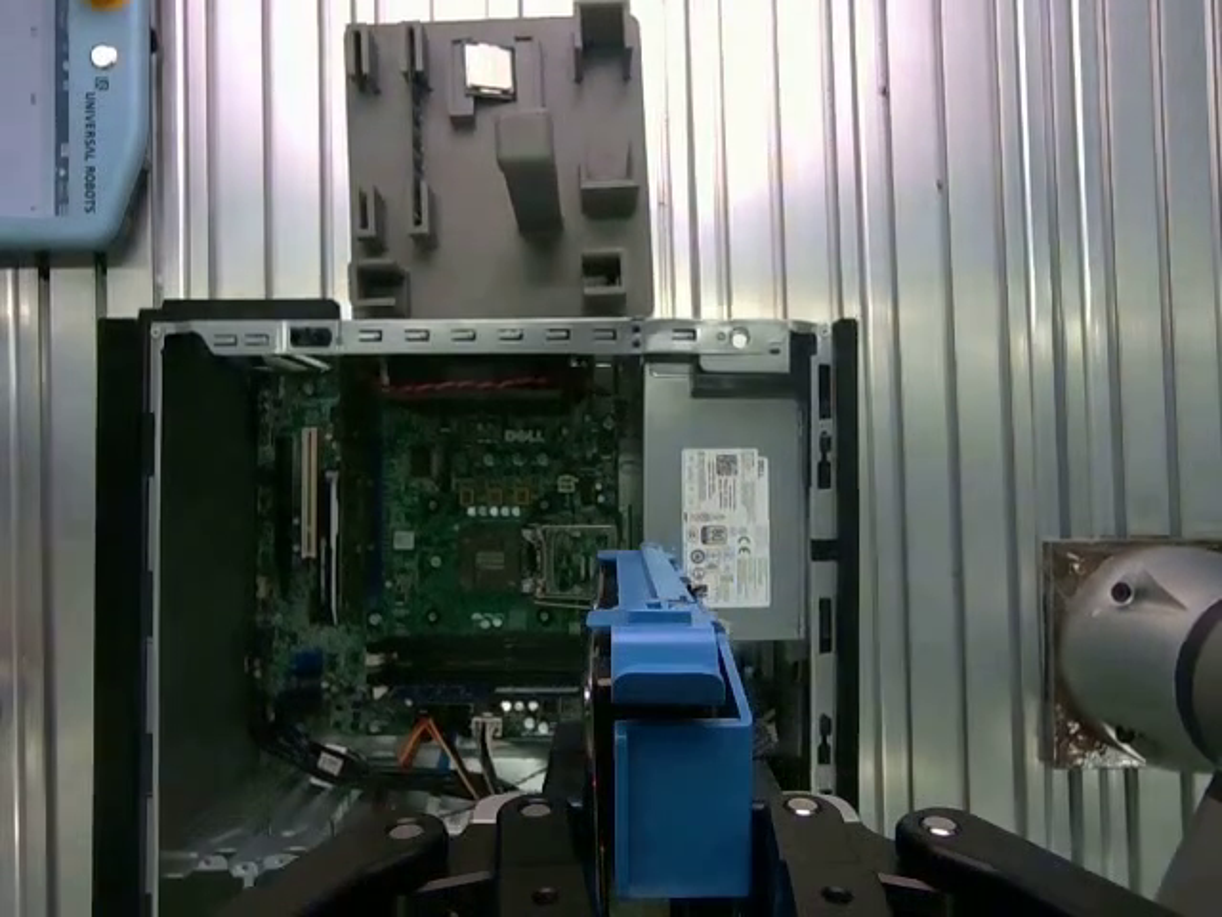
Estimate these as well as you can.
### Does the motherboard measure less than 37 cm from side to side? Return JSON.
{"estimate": true}

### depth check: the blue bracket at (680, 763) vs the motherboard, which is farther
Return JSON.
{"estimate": "motherboard"}

